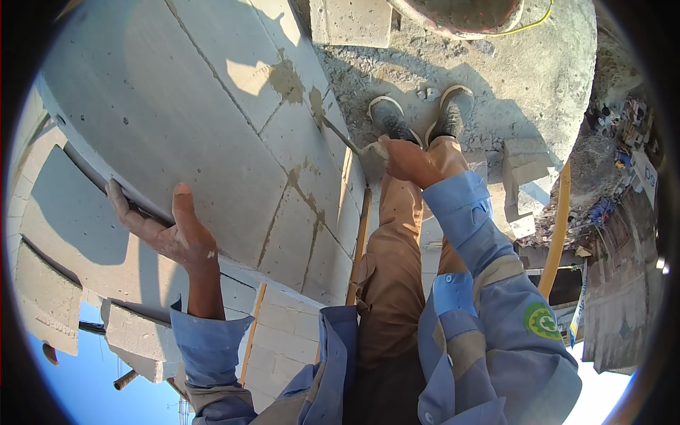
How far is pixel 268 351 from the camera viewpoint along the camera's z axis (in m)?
1.40

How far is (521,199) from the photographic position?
1.831 feet

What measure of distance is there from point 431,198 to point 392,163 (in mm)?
115

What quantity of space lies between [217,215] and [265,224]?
108 mm

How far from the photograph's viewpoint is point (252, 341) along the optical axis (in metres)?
1.47

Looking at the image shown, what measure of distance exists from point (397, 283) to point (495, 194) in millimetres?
802

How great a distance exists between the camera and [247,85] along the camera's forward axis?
29.7cm

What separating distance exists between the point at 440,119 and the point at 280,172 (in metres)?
0.52

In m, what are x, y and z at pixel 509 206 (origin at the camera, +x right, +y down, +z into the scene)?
(0.732, -0.045, 0.720)

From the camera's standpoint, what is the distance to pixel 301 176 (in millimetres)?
474

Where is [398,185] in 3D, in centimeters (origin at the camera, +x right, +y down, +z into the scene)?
(17.6, -9.0, 61.9)

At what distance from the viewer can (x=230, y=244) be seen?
0.938 feet

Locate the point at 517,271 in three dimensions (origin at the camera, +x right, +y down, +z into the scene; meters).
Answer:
(0.253, 0.078, 0.223)

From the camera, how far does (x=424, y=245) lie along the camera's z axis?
147.0 cm

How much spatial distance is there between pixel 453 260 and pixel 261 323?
5.237 feet

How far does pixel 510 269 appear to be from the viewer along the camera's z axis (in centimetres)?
22.9

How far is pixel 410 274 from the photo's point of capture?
49.8 cm

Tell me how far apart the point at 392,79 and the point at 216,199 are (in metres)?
0.59
